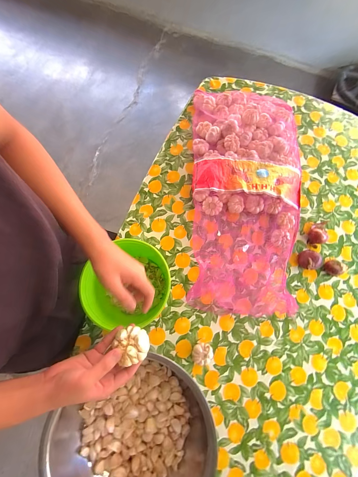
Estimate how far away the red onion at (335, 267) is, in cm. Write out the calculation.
Edge pixels: (322, 269), (345, 269)
Actual size ~ 7.1 cm
Size in pixels = 345 - 322 = 23 px
Focal length ~ 210 px
Depth = focal length * actual size / size in pixels = 210 * 7.1 / 23 = 64.8 cm
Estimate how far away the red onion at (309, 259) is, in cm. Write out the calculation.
Edge pixels: (296, 259), (322, 259)
Actual size ~ 8.0 cm
Size in pixels = 322 - 296 = 26 px
Depth = focal length * actual size / size in pixels = 210 * 8.0 / 26 = 64.6 cm
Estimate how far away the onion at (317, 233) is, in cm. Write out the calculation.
Edge pixels: (316, 223), (316, 244)
Actual size ~ 6.9 cm
Size in pixels = 244 - 223 = 21 px
Depth = focal length * actual size / size in pixels = 210 * 6.9 / 21 = 69.0 cm
